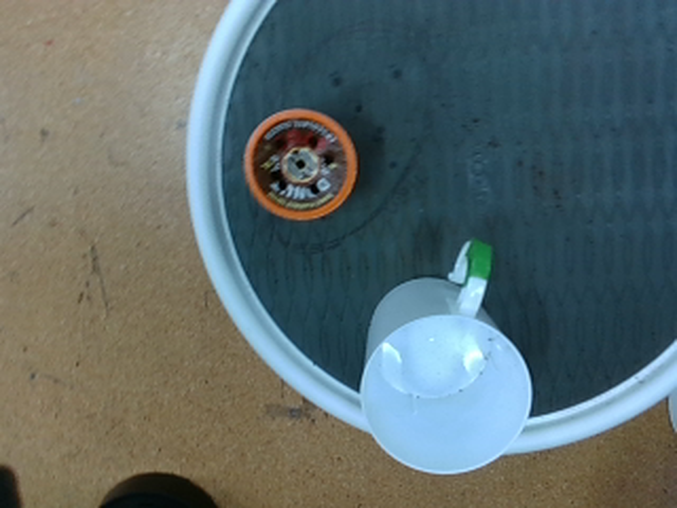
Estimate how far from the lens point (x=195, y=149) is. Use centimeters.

~32.7 cm.

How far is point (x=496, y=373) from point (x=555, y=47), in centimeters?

~16.3 cm.

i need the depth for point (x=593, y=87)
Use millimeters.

~323 mm.

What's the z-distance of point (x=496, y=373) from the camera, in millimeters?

~325 mm.

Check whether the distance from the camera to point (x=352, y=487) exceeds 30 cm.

Yep.

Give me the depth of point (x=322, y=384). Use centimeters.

~36.0 cm.

